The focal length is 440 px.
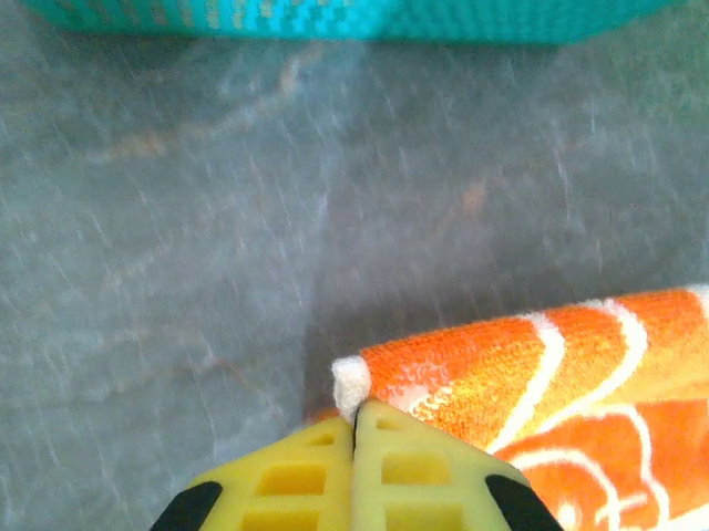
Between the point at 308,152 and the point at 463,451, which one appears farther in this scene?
the point at 308,152

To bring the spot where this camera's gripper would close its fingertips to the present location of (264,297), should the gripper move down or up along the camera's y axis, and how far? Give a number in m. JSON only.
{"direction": "up", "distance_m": 0.021}

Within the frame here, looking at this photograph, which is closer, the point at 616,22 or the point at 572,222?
the point at 616,22

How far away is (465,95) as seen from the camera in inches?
9.36

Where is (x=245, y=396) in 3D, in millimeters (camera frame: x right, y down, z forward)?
(-47, 59, 198)

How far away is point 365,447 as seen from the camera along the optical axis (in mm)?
73

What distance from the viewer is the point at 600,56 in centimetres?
26.4

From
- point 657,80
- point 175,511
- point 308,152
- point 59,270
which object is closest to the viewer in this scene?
point 175,511

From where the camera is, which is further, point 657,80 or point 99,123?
point 657,80

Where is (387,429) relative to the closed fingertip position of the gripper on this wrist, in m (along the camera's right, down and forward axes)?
(0.006, -0.004, -0.012)

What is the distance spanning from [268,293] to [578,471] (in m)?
0.19

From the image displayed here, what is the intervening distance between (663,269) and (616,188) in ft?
0.19

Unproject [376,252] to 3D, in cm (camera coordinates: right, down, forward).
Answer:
(1.3, -0.7, 21.8)

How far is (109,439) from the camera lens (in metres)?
0.18

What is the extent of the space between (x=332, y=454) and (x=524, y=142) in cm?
22.5

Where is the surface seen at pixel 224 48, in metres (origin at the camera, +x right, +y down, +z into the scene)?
(-0.059, -0.104, 0.206)

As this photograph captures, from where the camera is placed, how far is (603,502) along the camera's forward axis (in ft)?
0.76

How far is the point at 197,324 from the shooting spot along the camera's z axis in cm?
19.5

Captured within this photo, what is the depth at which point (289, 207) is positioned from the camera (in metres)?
0.21

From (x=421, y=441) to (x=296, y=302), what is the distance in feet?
0.45

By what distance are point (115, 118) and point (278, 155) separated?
0.239 ft

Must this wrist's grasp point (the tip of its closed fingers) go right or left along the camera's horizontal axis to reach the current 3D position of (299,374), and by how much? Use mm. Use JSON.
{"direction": "left", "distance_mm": 24}

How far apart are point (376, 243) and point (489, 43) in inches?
5.27

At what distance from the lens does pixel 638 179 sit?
265 mm

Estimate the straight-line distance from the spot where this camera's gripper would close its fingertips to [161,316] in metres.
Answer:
0.13

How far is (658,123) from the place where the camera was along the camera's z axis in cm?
27.2

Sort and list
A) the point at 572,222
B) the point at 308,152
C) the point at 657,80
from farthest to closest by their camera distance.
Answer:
the point at 657,80
the point at 572,222
the point at 308,152
